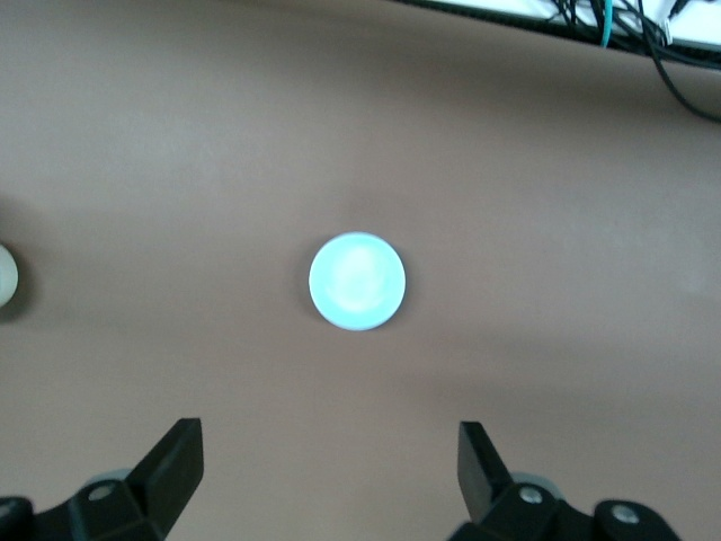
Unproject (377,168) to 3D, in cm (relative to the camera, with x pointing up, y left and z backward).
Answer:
(13.6, -1.9, -57.4)

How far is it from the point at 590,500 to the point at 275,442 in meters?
0.453

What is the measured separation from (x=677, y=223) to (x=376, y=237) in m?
0.401

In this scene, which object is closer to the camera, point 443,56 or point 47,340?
point 443,56

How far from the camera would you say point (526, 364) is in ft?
1.952

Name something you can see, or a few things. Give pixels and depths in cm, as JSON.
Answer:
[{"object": "blue bowl", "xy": [357, 281], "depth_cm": 58.7}, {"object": "white bowl", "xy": [6, 276], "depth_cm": 57.0}]

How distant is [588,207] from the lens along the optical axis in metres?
0.575

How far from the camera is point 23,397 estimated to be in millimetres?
605

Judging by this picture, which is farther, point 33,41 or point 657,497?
point 657,497

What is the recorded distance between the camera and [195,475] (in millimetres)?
145

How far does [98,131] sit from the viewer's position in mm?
572

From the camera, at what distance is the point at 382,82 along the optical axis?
0.562 m

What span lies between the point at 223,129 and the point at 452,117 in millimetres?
299

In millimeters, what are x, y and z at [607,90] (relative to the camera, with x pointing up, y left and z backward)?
(235, -317, -559)

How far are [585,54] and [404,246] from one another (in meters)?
0.337

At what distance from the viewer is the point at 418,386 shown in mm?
600

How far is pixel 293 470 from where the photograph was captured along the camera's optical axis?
2.008 feet
